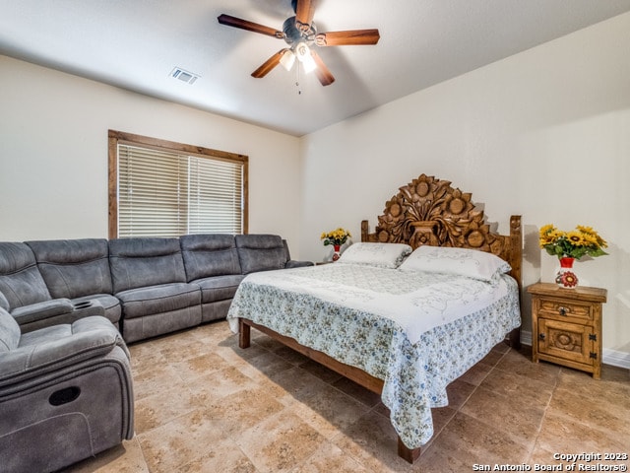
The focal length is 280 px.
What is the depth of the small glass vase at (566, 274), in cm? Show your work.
Edges: (566, 256), (566, 288)
Actual span ≈ 26.1 cm
Span in pixels = 288 - 256 = 32 px
Depth = focal length · actual span / span in pixels = 280 · 26.1 / 32 = 228.4 cm
